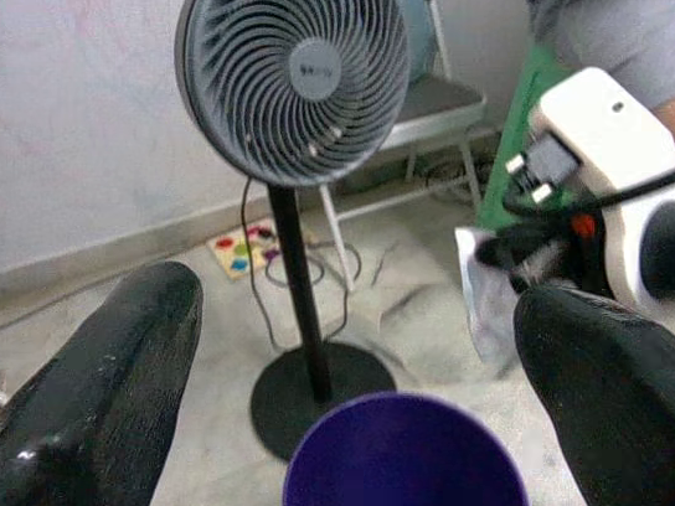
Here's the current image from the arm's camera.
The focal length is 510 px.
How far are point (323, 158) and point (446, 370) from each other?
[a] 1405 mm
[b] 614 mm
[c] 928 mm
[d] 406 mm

b

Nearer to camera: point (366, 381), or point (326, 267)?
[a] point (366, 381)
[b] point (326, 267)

a

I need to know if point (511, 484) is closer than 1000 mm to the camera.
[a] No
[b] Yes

b

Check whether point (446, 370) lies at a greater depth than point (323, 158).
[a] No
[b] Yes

b

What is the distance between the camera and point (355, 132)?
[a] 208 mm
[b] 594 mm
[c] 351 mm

b

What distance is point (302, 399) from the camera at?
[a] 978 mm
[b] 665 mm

a

